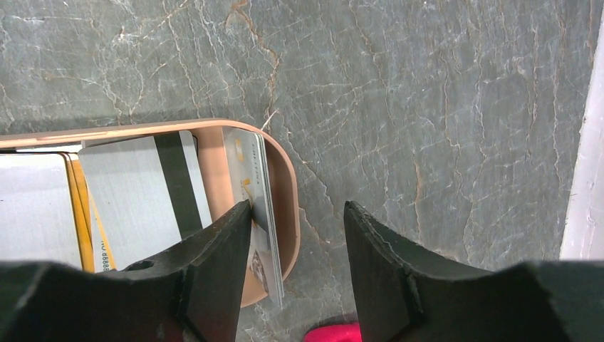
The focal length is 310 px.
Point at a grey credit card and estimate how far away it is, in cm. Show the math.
Location: (244, 142)
Opposite edges: (241, 129), (272, 300)
Size in pixels = sqrt((272 - 241)**2 + (300 - 129)**2) = 174 px
Real size ~ 9.1 cm
Distance = focal length * real size / size in pixels = 310 * 9.1 / 174 = 16.2 cm
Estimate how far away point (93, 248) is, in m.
0.166
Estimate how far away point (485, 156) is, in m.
0.256
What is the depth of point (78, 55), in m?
0.157
